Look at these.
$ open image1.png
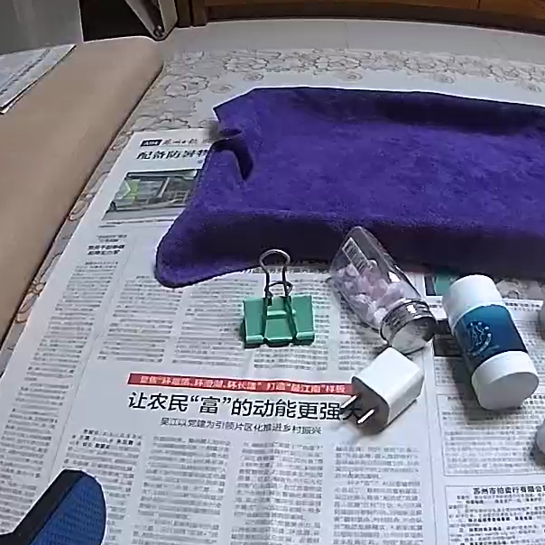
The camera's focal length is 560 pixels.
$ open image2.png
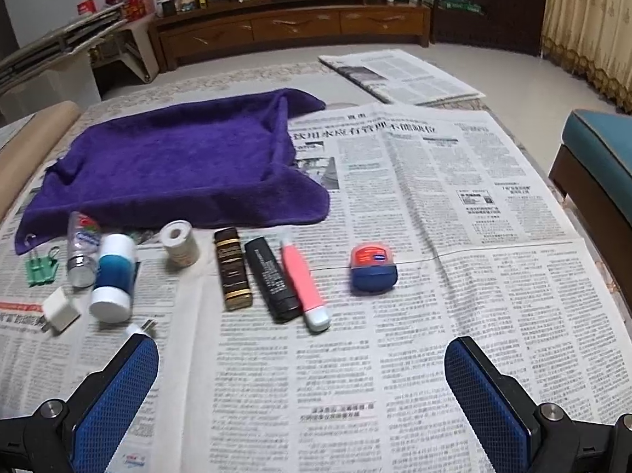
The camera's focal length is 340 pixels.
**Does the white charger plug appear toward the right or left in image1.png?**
Right

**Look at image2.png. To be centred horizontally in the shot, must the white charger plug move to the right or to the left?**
Right

